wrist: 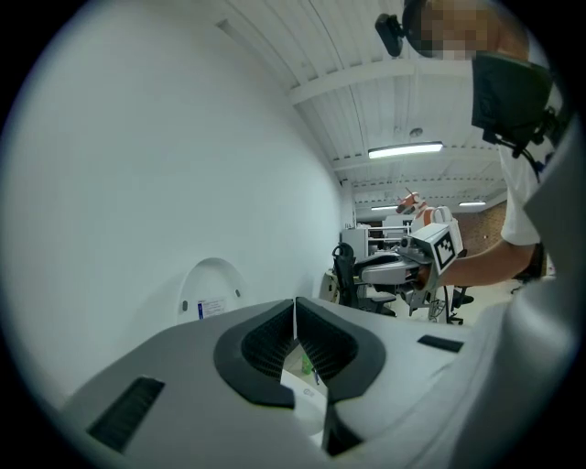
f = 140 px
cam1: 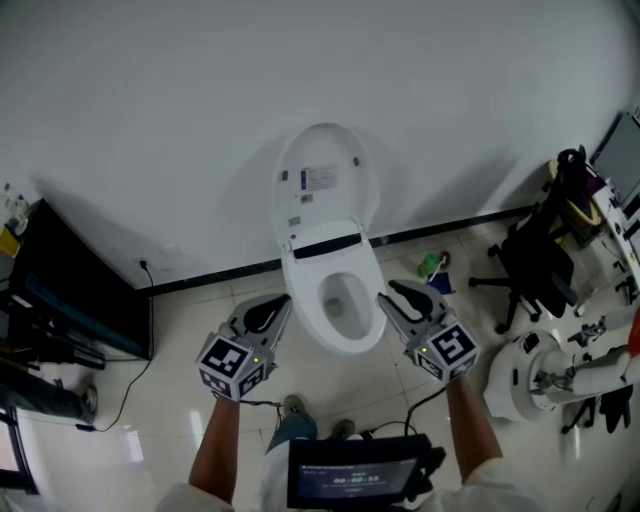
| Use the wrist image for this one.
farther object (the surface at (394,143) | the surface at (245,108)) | the surface at (394,143) |
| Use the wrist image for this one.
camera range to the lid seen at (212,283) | 54.3 centimeters |
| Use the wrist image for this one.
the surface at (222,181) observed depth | 66.8 centimeters |
